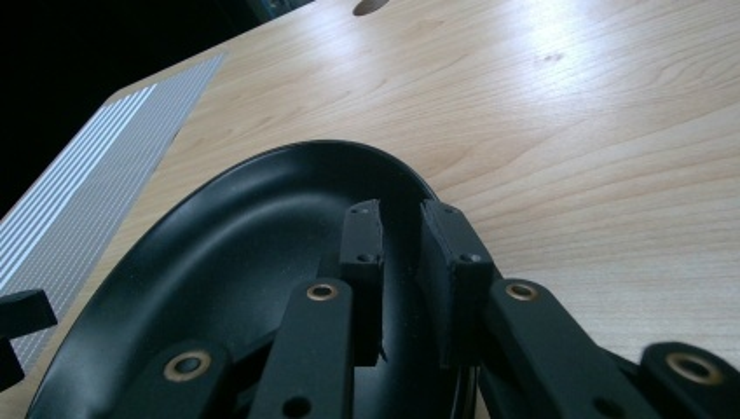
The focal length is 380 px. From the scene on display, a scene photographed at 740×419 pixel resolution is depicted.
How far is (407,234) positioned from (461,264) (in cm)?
9.8

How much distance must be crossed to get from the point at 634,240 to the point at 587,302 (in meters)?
0.034

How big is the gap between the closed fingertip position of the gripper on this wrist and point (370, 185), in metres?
0.075

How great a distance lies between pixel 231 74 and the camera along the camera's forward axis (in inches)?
18.72

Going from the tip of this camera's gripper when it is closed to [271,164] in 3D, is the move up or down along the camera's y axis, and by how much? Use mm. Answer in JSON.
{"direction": "up", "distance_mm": 32}

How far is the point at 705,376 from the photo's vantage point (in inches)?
2.09

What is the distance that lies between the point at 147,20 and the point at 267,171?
60.08 inches

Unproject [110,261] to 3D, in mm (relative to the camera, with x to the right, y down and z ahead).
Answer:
(-225, 45, 328)

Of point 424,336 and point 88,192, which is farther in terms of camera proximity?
point 88,192

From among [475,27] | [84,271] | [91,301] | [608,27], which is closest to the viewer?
[91,301]

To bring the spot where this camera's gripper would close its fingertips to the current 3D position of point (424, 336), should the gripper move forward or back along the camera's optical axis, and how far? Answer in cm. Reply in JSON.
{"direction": "forward", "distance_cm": 3.1}

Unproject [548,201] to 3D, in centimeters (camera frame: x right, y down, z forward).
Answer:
(8.5, -0.4, 18.0)

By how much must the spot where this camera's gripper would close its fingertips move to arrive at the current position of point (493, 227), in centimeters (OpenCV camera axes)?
(5.1, 0.3, 7.2)

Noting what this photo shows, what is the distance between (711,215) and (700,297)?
0.036 meters

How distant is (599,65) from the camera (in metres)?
0.217

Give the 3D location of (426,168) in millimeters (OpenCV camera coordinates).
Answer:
(34, -24, 228)

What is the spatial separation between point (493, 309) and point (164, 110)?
545 millimetres

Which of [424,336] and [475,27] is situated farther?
[475,27]

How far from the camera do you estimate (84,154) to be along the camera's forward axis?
1.786ft

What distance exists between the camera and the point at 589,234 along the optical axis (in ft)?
0.532

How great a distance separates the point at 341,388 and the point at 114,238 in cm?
37.9

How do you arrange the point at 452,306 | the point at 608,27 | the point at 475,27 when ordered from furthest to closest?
the point at 475,27 → the point at 608,27 → the point at 452,306

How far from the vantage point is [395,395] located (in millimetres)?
130

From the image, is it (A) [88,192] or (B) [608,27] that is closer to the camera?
(B) [608,27]

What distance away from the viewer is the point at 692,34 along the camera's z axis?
0.656 ft

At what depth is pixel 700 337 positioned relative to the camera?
4.97 inches

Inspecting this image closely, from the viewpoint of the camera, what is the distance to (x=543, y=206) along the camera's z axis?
0.179 meters
